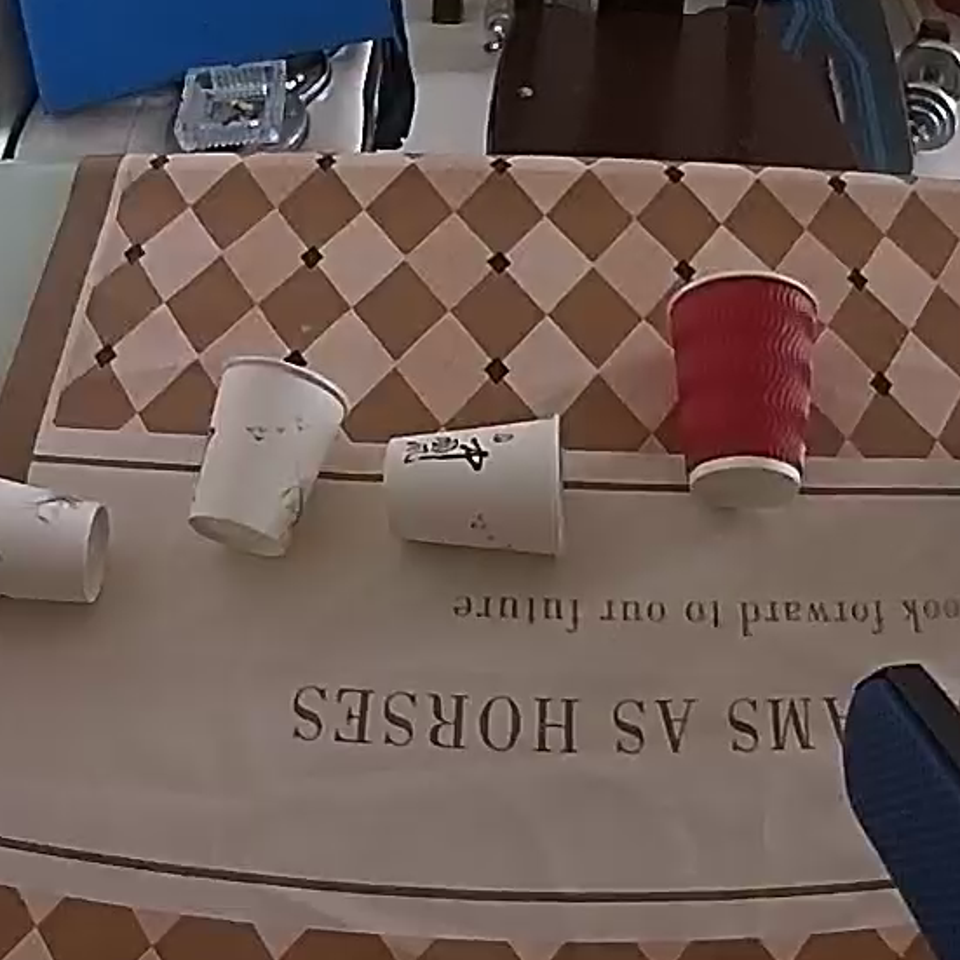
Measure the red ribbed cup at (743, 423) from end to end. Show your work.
Real size ≈ 12.6 cm
Endpoints: (743, 274), (743, 504)
Size in pixels = 504 − 274 = 230 px
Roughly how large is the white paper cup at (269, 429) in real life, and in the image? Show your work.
Real size ≈ 10.1 cm
Endpoints: (226, 543), (294, 365)
Size in pixels = √((294 − 226)² + (543 − 365)²) = 191 px
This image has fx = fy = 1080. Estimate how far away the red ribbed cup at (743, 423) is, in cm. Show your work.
Distance = focal length × real size ÷ size in pixels = 1080 × 12.6 ÷ 230 = 59.2 cm
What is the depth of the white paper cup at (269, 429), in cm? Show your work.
Distance = focal length × real size ÷ size in pixels = 1080 × 10.1 ÷ 191 = 57.1 cm
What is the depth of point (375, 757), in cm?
51.2
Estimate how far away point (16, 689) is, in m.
0.54
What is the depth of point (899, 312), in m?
0.66
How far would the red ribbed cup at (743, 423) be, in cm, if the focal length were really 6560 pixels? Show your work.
Distance = focal length × real size ÷ size in pixels = 6560 × 12.6 ÷ 230 = 359.4 cm
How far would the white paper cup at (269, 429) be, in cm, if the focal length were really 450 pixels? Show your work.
Distance = focal length × real size ÷ size in pixels = 450 × 10.1 ÷ 191 = 23.8 cm
